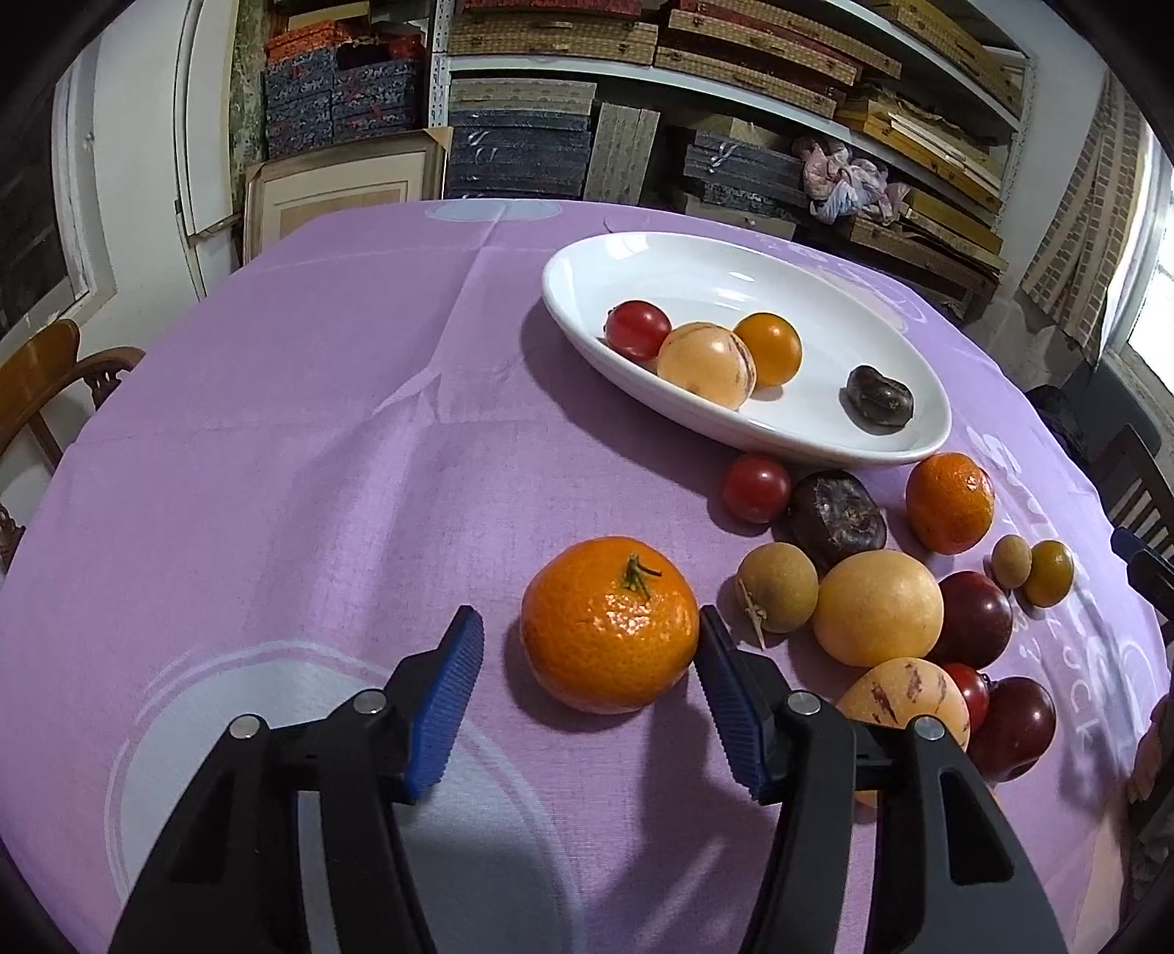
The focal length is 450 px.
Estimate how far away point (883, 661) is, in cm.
10.9
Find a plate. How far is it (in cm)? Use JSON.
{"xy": [698, 279], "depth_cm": 30.8}
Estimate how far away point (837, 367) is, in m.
0.265
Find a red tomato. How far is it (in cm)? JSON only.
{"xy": [756, 488], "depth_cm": 15.7}
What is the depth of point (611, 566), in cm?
10.7
